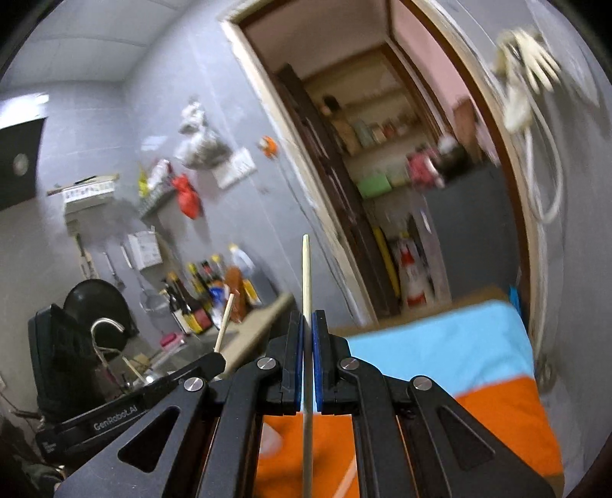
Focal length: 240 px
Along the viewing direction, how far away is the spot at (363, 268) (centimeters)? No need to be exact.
It's 88 cm away.

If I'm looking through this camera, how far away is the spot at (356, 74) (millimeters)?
Maybe 1617 mm.

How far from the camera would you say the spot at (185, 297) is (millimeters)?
Depth: 825 mm.

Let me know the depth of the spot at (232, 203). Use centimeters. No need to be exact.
It's about 85 cm away.

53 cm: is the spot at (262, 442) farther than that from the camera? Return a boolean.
false

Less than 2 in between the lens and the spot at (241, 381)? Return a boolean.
false

